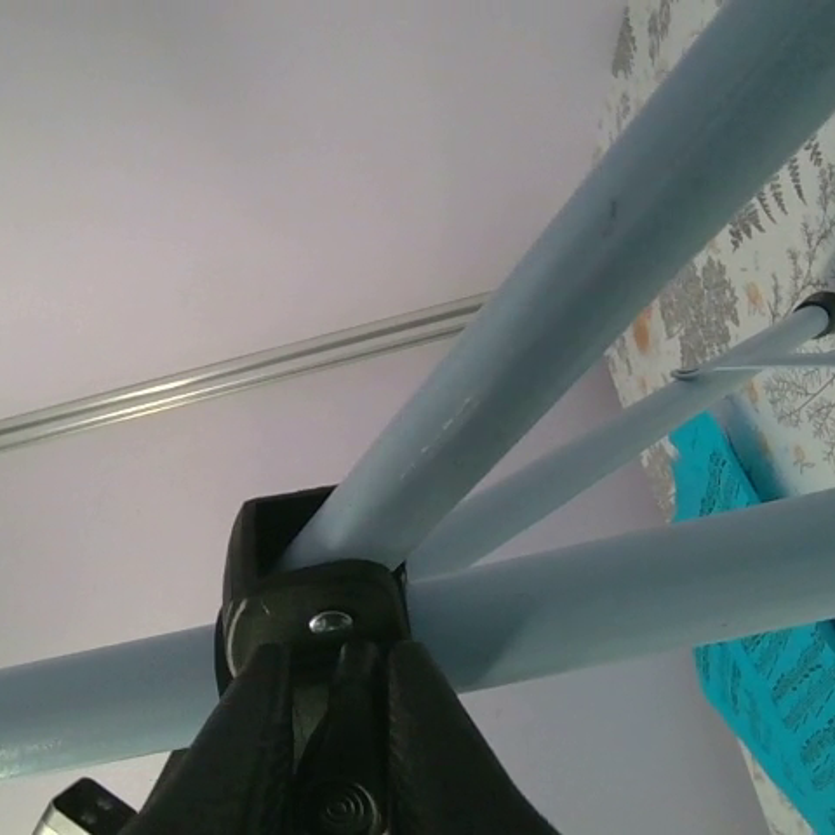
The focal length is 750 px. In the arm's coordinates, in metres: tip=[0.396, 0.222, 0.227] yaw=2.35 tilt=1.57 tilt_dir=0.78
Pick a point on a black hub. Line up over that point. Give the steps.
Black hub: pixel (315, 601)
Spot straight below the gripper: (348, 689)
Offset right in the image ≈ -0.010 m
Offset up in the image ≈ -0.006 m (as if seen from straight overhead; perspective puts the point's pixel above the landing spot)
Image right, in the arm's axes = (cos(yaw), sin(yaw)) = (cos(2.35), sin(2.35)) = (-0.703, 0.711)
Image up, in the arm's axes = (-sin(yaw), cos(yaw)) = (-0.711, -0.703)
Move = offset right * image right + offset up * image up = -0.010 * (-0.703, 0.711) + (-0.006) * (-0.711, -0.703) = (0.011, -0.003) m
New position = tip + move = (0.396, 0.222) + (0.011, -0.003) = (0.407, 0.219) m
Distance to move = sqrt(0.011^2 + (-0.003)^2) = 0.011 m
Lined up before moving (within 0.02 m)? 0.011 < 0.02, so yes
